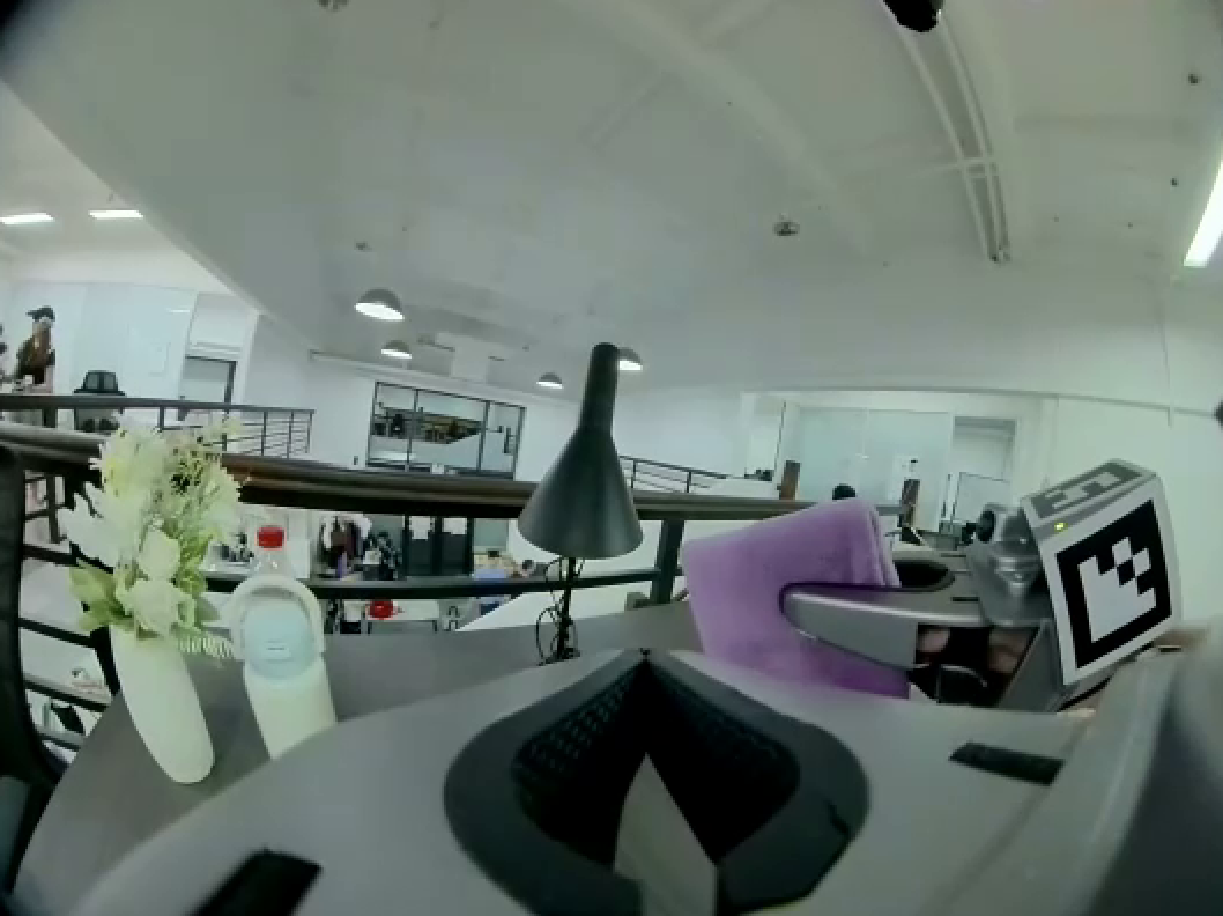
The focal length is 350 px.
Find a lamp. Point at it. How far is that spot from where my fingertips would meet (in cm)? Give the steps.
Where the fingertips would meet: at (674, 625), depth ≈ 11.0 cm
Lamp: at (586, 486), depth ≈ 37.9 cm
Ahead = object depth - fingertip depth = 37.9 - 11.0 = 26.9 cm
Right of the fingertips ≈ -7.9 cm
Down from the fingertips ≈ -3.0 cm
Straight-line distance = sqrt(ahead^2 + right^2 + down^2) = sqrt(26.9^2 + (-7.9)^2 + (-3.0)^2) = 28.2 cm
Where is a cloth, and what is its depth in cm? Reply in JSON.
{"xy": [750, 572], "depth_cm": 20.5}
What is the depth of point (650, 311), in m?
5.073
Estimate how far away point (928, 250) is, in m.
2.693
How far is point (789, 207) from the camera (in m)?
2.682
